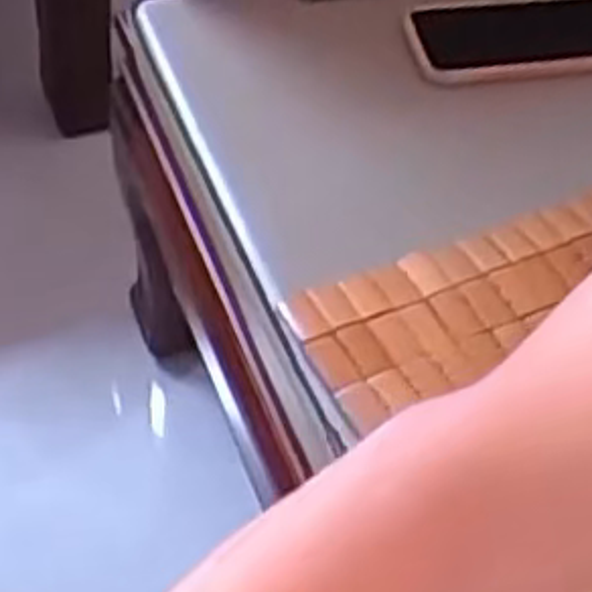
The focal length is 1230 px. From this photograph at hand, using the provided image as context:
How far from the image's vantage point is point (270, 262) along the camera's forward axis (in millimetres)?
932

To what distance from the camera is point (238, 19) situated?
94.7 cm

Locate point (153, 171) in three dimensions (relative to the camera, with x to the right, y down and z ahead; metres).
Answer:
(-0.115, -0.100, 1.010)

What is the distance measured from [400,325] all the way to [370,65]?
281 mm

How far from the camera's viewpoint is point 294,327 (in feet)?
2.426

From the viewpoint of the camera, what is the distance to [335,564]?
13.54 inches

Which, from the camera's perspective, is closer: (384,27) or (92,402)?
(384,27)

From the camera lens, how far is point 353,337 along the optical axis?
2.383ft

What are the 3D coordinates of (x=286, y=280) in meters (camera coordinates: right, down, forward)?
(-0.007, -0.011, 0.946)

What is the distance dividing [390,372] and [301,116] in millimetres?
288

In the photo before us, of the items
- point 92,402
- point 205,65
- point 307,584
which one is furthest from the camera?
point 92,402

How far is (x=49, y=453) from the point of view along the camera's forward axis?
1249 millimetres

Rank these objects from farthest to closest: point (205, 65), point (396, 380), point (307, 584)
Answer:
1. point (205, 65)
2. point (396, 380)
3. point (307, 584)

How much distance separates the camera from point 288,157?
3.015 ft

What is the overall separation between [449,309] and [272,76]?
27.4 cm

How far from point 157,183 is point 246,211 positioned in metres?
0.127

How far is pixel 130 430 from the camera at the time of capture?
1307 mm

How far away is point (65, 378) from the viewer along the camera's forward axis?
132.4 cm

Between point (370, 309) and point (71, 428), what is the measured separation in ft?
2.073

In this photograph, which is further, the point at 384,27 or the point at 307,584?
the point at 384,27

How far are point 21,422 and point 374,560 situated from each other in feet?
3.237

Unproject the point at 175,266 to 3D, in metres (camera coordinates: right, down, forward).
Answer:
(-0.106, -0.025, 1.101)
